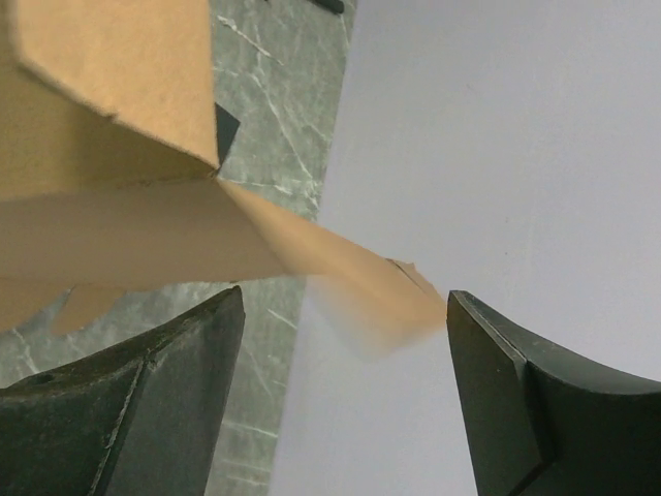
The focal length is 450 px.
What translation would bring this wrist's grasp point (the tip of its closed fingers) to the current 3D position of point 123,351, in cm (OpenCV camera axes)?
(-4.8, 0.4, -5.3)

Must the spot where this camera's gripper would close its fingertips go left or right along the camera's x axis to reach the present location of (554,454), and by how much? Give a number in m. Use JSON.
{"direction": "right", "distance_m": 0.029}

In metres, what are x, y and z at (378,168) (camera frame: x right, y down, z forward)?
(0.068, -0.111, 0.626)

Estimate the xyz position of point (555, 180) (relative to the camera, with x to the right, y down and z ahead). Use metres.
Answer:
(0.244, -0.073, 0.467)

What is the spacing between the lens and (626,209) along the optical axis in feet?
1.378

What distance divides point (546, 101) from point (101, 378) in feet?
1.764

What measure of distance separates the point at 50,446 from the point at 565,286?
18.33 inches

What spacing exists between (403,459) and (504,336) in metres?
0.468

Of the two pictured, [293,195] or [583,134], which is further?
[293,195]

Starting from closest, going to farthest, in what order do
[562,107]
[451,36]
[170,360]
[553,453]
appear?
[553,453] < [170,360] < [562,107] < [451,36]

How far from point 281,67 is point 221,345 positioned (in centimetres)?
55.1

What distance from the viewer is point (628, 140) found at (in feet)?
1.419

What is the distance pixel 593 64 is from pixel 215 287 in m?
0.499

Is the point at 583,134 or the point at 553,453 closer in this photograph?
the point at 553,453

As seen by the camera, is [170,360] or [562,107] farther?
[562,107]

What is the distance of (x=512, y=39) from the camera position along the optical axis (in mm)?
536

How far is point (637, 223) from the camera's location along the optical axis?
1.352 feet

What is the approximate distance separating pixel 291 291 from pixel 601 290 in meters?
0.388

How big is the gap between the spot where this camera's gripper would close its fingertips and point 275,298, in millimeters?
475

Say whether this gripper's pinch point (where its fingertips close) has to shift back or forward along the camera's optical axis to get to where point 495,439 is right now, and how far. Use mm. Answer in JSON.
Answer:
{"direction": "back", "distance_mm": 54}

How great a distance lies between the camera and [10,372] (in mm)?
403

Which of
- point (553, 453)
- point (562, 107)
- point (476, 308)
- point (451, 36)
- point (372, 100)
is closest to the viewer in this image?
point (553, 453)

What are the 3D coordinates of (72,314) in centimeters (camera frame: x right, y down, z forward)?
(-24.0, 6.2, 43.5)

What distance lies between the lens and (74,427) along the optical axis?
66 mm

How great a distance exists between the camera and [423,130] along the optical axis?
591 millimetres

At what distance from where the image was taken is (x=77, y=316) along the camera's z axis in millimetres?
438

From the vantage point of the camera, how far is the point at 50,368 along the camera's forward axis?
42.4 cm
